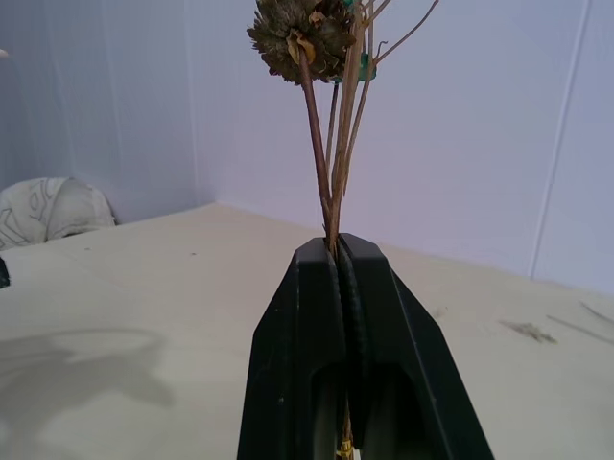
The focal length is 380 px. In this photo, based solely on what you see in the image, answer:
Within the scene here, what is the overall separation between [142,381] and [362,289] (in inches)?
13.73

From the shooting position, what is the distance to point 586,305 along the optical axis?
0.524 m

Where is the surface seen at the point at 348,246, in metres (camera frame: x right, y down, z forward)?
(0.010, 0.004, 0.083)

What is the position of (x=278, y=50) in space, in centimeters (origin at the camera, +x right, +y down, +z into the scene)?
(-0.7, -5.1, 10.9)

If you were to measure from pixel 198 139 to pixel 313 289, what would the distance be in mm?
946

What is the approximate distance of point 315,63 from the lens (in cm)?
10.7

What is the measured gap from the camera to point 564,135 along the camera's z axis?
53.2 cm

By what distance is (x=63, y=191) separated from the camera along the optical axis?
49.08 inches

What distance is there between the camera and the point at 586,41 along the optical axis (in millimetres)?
494

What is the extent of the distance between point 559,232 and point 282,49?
60.5 centimetres

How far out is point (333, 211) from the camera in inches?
3.93

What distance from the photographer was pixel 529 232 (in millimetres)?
585

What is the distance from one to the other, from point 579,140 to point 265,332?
0.621 m

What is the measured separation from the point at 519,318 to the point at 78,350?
1.696 feet

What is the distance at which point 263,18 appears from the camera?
0.107 metres

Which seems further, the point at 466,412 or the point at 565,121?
the point at 565,121

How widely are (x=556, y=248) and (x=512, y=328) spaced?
7.77 inches

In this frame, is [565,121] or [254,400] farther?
[565,121]

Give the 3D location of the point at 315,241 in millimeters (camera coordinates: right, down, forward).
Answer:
(3, 3, 92)

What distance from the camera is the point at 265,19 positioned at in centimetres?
10.7
